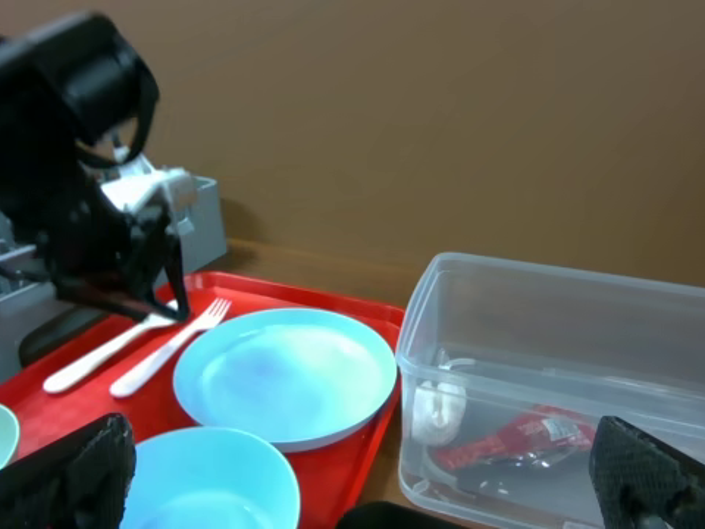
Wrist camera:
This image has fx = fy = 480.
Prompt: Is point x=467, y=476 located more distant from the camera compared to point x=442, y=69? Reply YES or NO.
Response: NO

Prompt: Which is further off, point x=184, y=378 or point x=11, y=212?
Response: point x=184, y=378

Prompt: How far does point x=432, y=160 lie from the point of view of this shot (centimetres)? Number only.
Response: 58.0

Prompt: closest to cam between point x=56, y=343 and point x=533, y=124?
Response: point x=56, y=343

